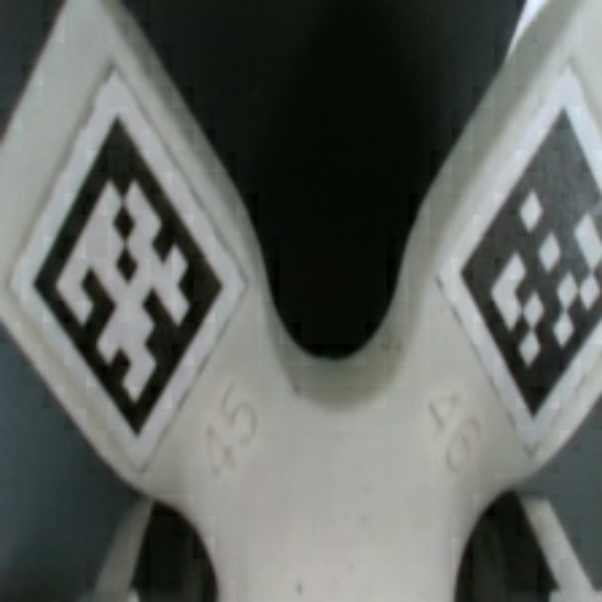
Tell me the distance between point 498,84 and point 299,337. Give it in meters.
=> 0.055 meters
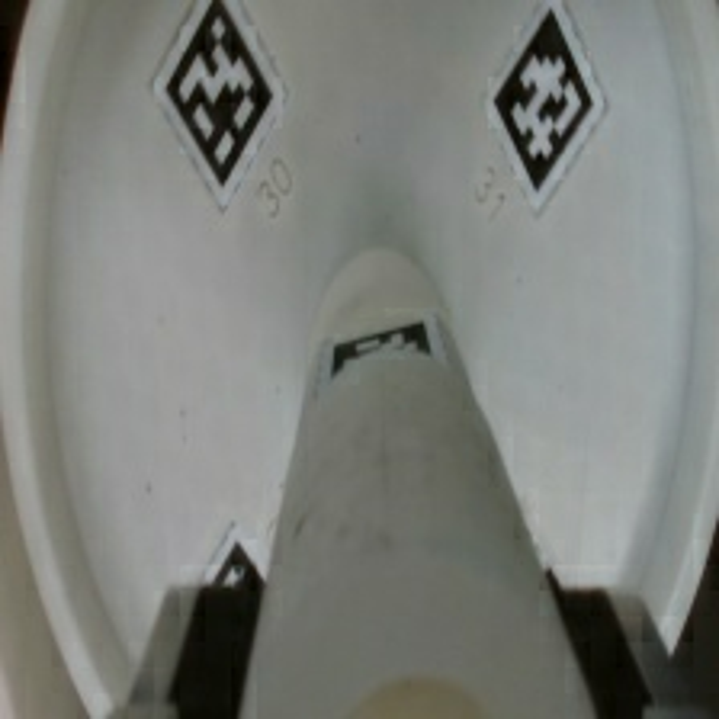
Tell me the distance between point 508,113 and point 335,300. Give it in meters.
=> 0.056 meters
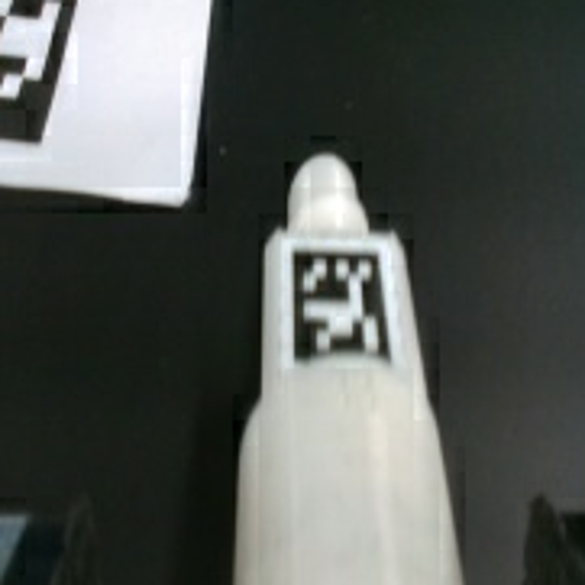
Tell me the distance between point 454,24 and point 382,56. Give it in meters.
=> 0.030 meters
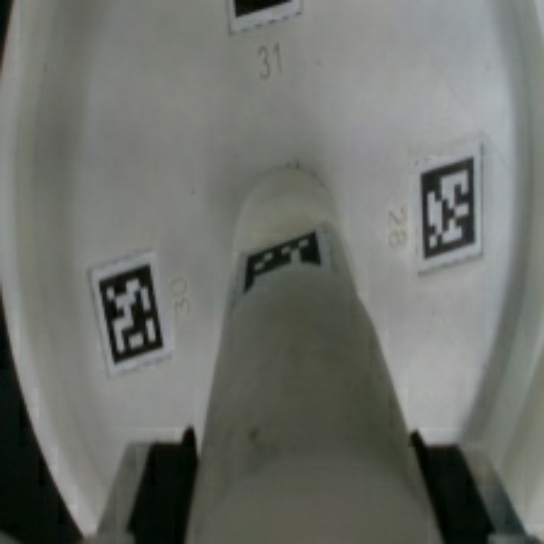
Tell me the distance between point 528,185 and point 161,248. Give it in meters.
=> 0.138 meters
